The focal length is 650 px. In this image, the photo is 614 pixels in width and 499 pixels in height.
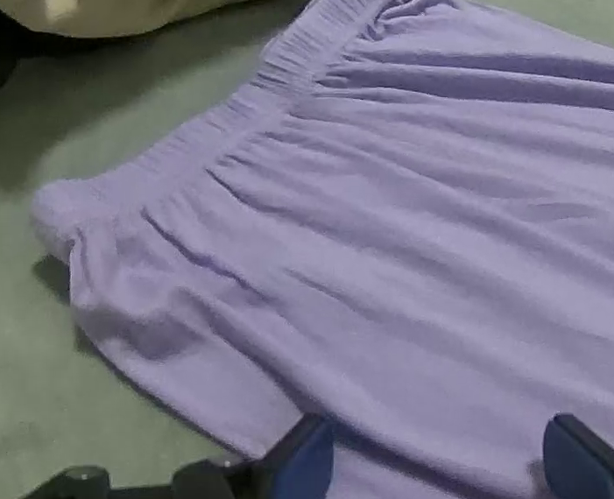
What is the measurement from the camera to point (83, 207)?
19.1 cm

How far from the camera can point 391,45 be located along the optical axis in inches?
10.73

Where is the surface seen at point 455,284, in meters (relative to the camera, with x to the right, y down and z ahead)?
(0.045, 0.010, 0.195)

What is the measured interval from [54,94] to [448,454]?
210 mm

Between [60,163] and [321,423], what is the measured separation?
0.15 m

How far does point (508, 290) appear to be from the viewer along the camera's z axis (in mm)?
193

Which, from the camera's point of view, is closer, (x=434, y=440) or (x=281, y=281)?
(x=434, y=440)

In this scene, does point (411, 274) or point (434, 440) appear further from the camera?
point (411, 274)

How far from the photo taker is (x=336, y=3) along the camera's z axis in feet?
0.90

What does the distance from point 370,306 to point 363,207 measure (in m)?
0.04

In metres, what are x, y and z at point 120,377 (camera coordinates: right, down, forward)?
(-0.053, 0.034, 0.175)

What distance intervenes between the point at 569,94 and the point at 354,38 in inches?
3.83

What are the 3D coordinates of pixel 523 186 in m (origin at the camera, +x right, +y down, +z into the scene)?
(0.076, -0.023, 0.223)

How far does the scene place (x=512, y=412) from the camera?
16.7cm

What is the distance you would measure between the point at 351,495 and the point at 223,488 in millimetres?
69

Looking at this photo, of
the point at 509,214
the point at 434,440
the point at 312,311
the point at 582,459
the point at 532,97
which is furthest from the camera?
the point at 532,97

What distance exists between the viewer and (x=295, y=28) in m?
0.26

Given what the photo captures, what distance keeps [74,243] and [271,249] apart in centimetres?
5.9

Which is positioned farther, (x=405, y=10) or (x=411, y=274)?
(x=405, y=10)

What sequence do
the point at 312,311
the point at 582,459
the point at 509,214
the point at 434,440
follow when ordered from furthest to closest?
the point at 509,214, the point at 312,311, the point at 434,440, the point at 582,459

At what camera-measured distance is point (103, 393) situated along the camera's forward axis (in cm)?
17.1

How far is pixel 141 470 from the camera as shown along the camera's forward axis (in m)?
0.16

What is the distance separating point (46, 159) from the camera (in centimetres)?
23.1
